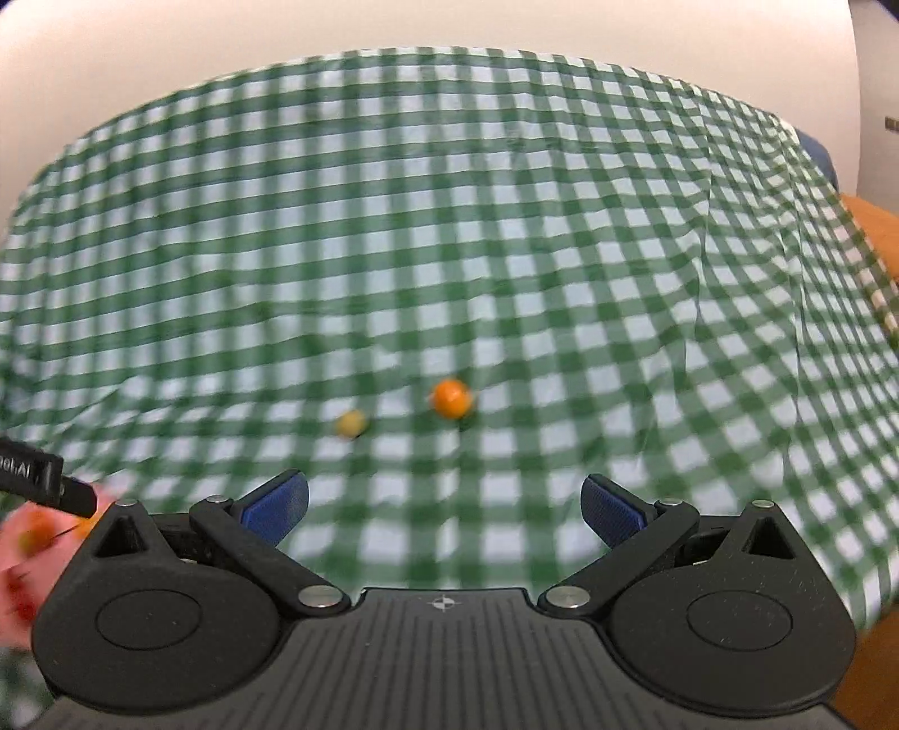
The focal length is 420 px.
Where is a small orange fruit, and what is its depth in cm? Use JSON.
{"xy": [450, 398], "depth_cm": 42.6}
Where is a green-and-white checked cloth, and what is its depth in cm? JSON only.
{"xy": [629, 254], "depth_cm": 49.9}
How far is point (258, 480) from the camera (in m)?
0.36
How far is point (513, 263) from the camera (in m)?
0.52
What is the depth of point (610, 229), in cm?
51.8
